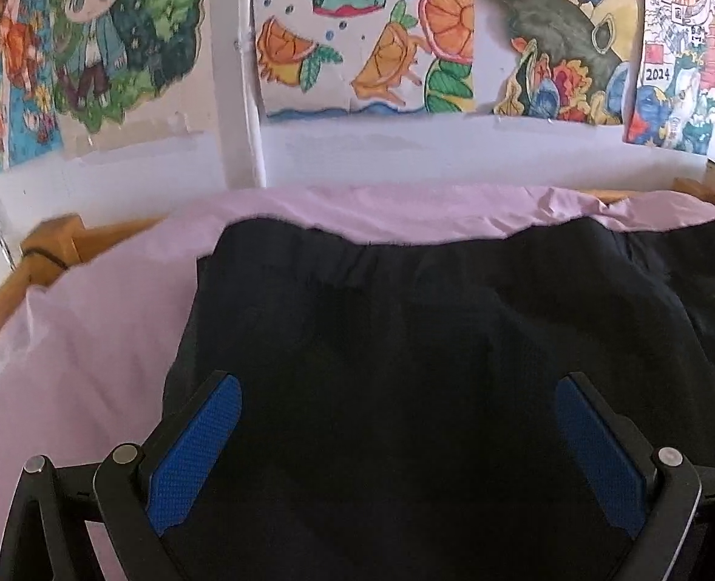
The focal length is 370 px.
(1) Estimate the depth separation of pixel (112,410) relative to pixel (641,462). In centimeters, please. Number only.
Solution: 14.3
(2) From the camera, how far is pixel (128,28)? In centimeters, please. Number only.
Solution: 31.2
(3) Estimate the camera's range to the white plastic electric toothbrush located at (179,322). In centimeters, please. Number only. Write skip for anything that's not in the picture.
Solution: skip
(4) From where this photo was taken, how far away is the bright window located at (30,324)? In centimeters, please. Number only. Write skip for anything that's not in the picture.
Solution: skip
(5) Is there a pink bed sheet in view? Yes or no?
Solution: Yes.
